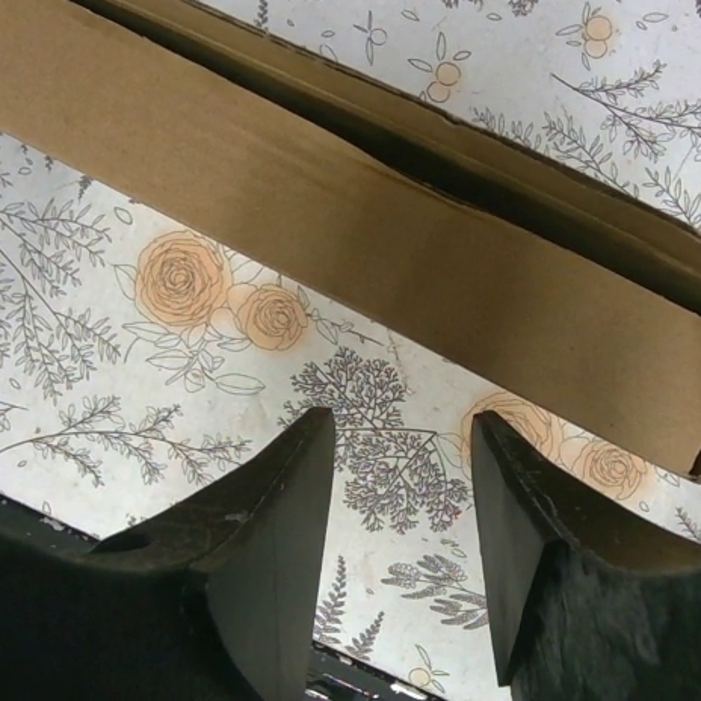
Relative to the end effector, the floral cloth at (58, 345) falls on the left.
The box at (552, 284) sits 4.8 cm from the gripper's fingertips.
The remaining forward travel before the fingers are even with the floral cloth at (58, 345) is 9.1 cm.
